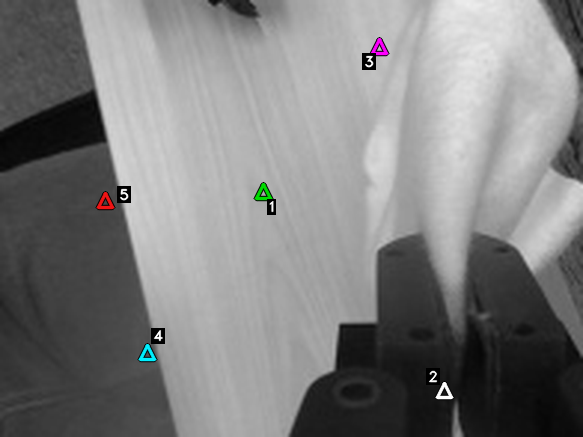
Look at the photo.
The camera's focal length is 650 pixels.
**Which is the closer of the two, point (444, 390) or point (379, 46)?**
Point (444, 390)

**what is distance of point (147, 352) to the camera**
About 470 mm

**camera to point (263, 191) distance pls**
About 339 mm

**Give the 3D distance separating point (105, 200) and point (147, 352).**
About 109 mm

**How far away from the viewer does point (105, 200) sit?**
About 463 mm

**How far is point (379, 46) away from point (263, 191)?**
About 96 mm

